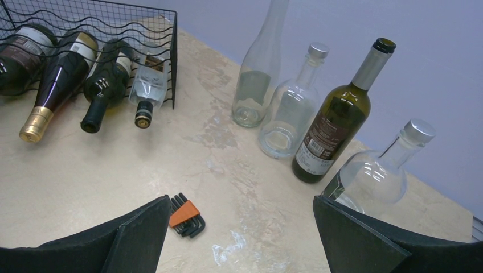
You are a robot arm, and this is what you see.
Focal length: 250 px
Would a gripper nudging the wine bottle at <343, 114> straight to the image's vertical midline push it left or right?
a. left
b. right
a

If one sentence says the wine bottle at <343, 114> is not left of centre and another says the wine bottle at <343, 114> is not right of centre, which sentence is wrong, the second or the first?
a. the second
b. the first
a

